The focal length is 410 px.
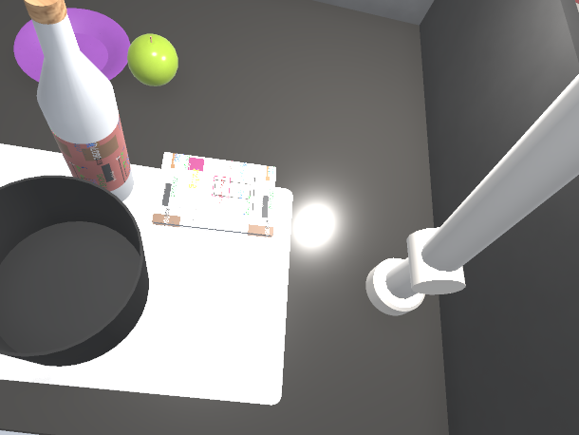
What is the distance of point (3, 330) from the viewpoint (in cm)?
47.1

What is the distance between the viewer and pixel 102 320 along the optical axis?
50.2 cm

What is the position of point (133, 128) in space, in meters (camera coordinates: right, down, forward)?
(-0.246, -0.139, 0.639)

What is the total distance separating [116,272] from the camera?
532mm

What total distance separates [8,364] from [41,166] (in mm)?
274

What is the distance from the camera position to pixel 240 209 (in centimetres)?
60.9

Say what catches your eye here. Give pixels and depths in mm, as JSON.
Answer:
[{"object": "book", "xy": [215, 196], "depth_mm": 609}, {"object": "bottle", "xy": [77, 97], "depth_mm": 396}, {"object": "pot", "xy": [39, 270], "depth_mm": 511}]

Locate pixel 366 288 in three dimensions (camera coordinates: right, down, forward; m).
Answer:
(0.111, 0.103, 0.603)

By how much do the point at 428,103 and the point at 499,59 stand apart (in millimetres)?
194

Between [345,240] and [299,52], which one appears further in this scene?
[299,52]

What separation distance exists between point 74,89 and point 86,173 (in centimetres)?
13.1

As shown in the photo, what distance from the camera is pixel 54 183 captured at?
1.525ft

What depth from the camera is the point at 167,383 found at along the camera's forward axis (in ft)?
1.616

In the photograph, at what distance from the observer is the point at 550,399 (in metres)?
0.409

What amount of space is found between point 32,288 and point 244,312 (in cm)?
27.2

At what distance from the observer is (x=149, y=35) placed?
2.085 feet
